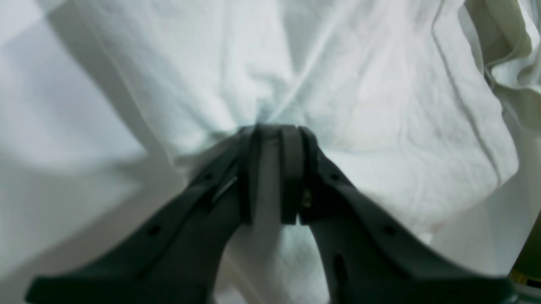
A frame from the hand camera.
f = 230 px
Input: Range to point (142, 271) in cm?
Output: 4.9cm
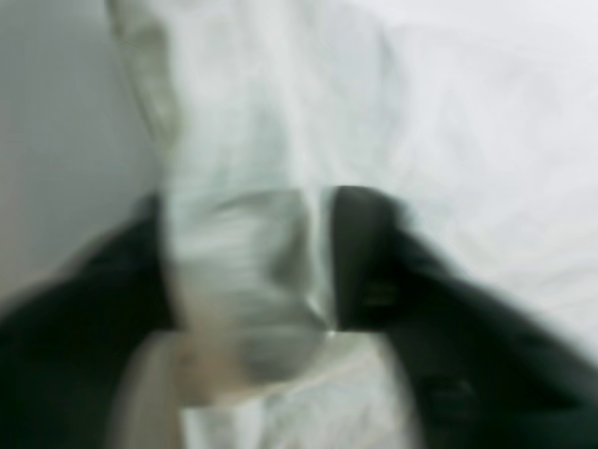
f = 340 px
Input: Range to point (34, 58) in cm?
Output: 8.7cm
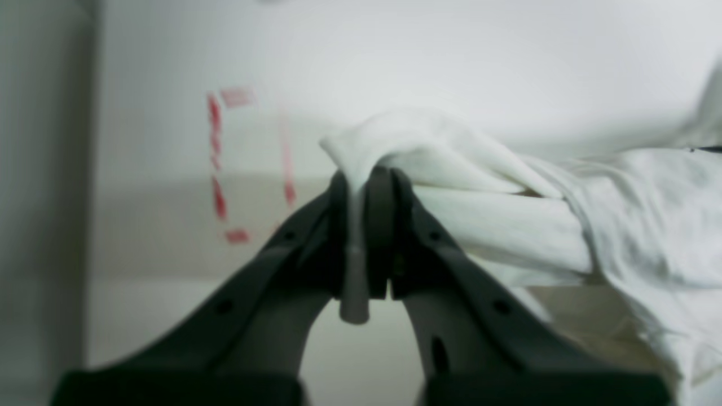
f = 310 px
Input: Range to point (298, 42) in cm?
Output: 36.7cm
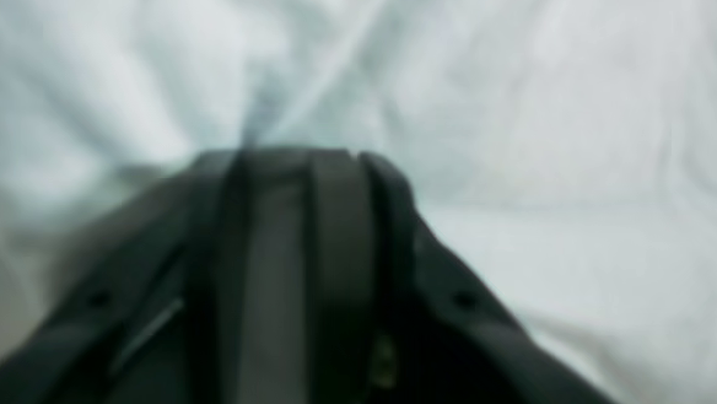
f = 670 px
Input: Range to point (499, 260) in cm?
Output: 13.8cm
